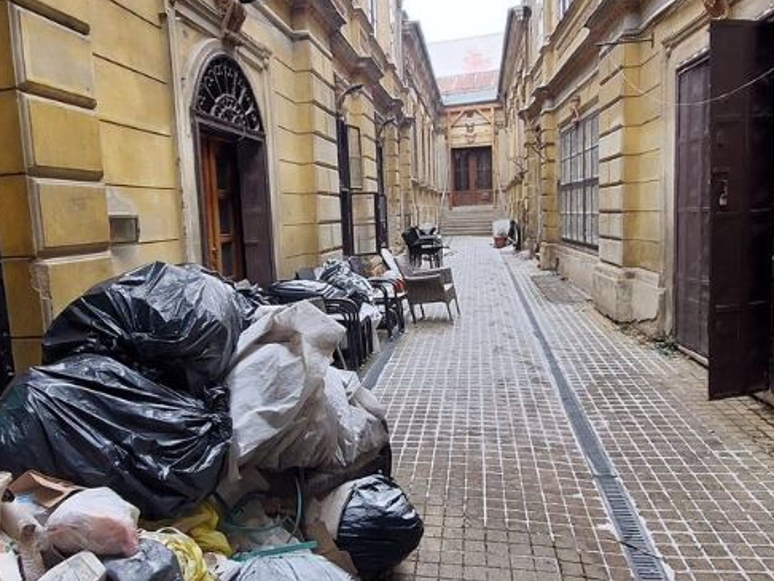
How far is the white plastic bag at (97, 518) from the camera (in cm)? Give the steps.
Opposite edges: (44, 523), (139, 523)
Physical size ≈ 28.1 cm
Size in the image = 139 - 44 = 95 px
Focal length ≈ 630 px
Depth = focal length × physical size / size in the image = 630 × 28.1 / 95 = 186.3 cm
